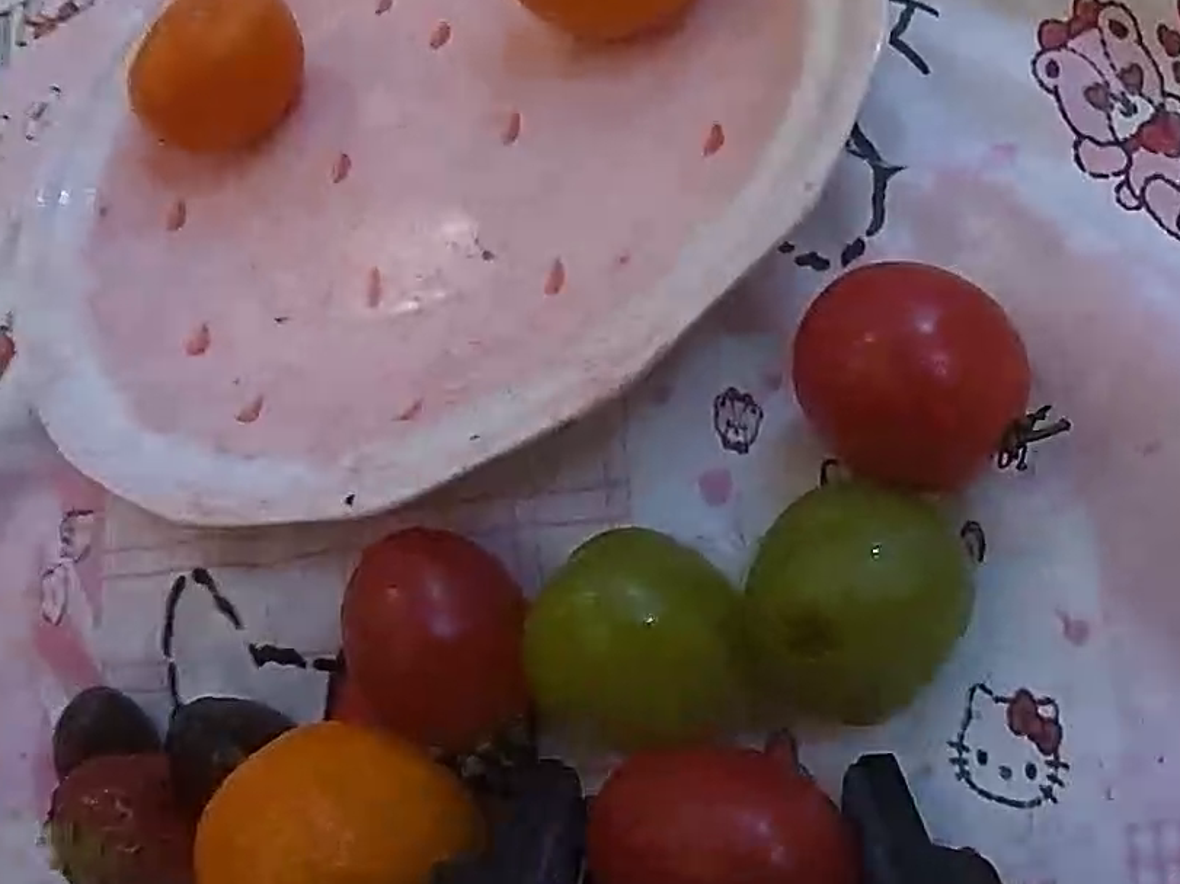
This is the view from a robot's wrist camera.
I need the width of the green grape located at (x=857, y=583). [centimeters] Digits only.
2.9

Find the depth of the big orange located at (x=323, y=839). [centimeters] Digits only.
10.2

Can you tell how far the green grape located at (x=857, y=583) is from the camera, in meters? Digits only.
0.111

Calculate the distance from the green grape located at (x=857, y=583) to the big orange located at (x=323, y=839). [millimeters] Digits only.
75

